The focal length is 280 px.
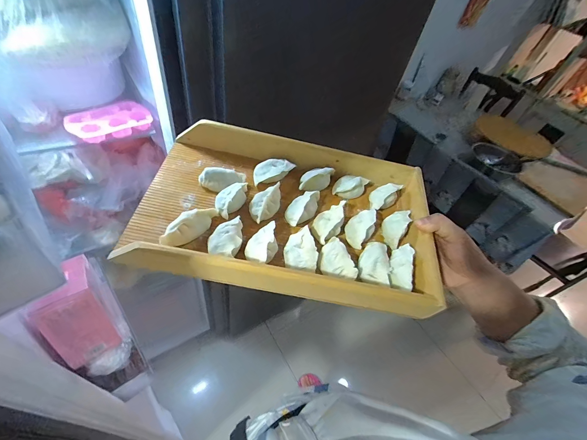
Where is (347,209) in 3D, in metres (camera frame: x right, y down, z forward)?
(0.074, -0.014, 0.380)

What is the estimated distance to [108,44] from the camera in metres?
0.562

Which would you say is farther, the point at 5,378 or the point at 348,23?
the point at 348,23

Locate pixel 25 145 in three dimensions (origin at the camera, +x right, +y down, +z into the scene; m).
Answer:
(-0.525, -0.146, 0.539)

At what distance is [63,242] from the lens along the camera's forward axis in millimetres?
664

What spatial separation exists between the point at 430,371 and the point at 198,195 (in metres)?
1.738

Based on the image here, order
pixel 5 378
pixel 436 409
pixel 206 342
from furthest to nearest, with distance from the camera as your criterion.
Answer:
pixel 436 409 > pixel 206 342 > pixel 5 378

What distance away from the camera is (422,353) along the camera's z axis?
1.566 metres

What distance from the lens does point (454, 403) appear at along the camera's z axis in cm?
150.5

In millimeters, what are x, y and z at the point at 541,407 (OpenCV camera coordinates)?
(242, 183, 269)

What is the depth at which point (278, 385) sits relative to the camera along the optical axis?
4.577ft

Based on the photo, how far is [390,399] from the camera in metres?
1.622

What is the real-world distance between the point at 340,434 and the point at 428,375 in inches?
61.31

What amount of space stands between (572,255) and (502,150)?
2.189 ft

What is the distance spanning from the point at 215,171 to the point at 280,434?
36.8 cm

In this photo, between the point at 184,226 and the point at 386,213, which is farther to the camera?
the point at 386,213

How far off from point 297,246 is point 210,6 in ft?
1.233

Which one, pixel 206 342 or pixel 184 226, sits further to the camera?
pixel 206 342

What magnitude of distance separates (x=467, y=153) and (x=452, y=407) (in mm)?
1364

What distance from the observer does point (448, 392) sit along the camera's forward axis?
151.7 cm

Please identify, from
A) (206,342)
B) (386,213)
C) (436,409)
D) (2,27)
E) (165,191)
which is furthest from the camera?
(436,409)

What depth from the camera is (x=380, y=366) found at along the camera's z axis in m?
1.661

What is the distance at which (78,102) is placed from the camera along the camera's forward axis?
616mm
